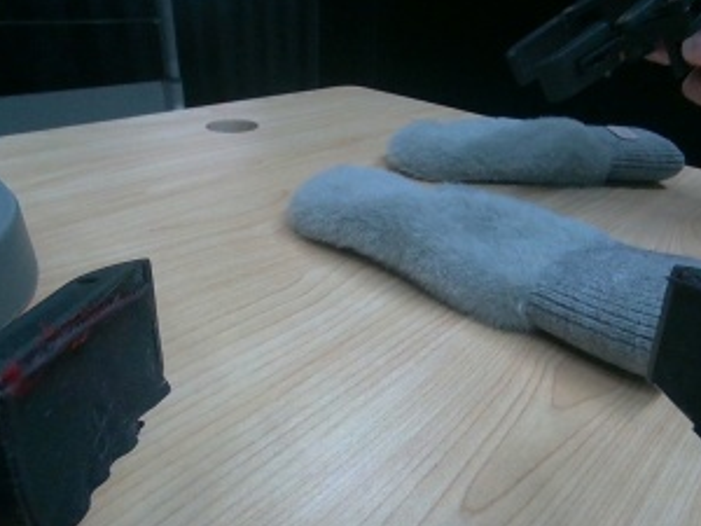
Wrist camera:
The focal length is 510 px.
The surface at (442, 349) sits 20.9 cm from the camera.
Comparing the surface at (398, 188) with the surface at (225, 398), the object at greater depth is the surface at (398, 188).
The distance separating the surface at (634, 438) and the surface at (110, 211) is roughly 29.6 cm.
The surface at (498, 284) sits 22.1 cm from the camera.
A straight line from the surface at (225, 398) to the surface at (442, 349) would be 8.8 cm long.
